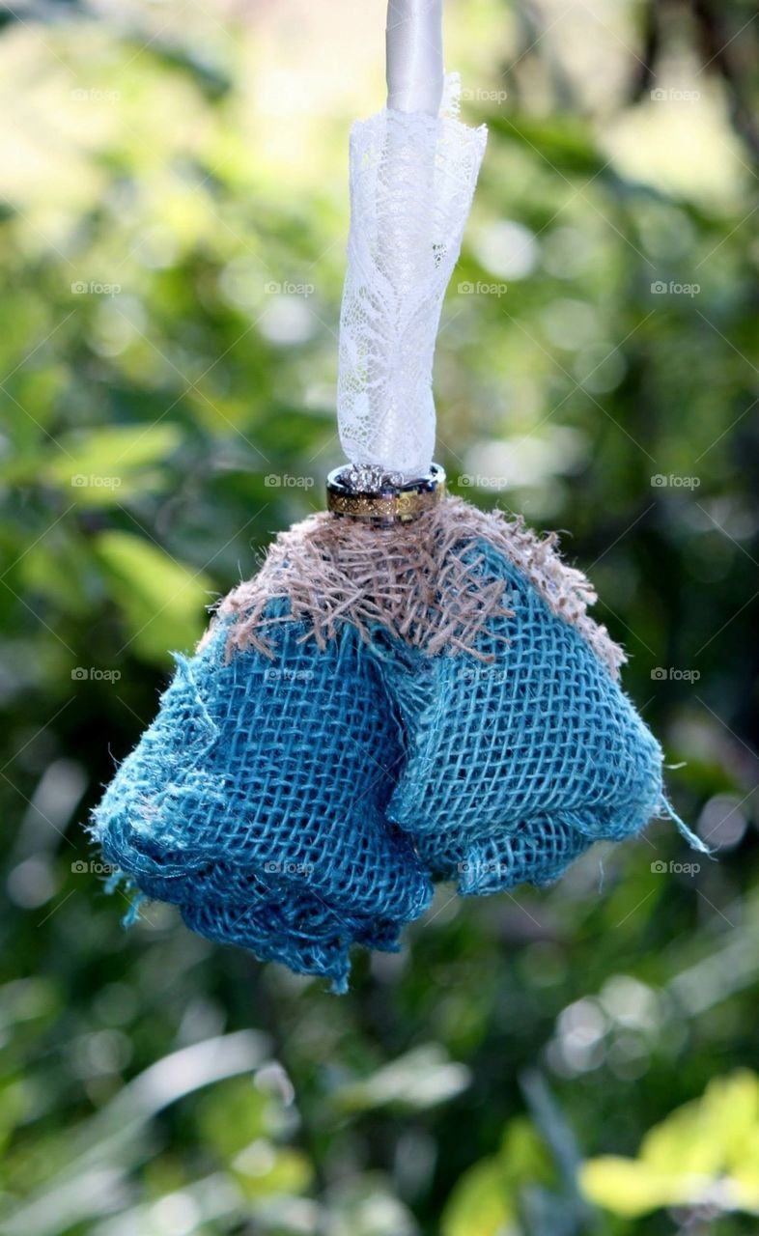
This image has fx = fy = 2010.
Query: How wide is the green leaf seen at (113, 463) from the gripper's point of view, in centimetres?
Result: approx. 2.2 centimetres
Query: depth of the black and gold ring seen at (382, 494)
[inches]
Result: approx. 14.9 inches
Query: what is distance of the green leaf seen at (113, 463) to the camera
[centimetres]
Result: approx. 57.0 centimetres
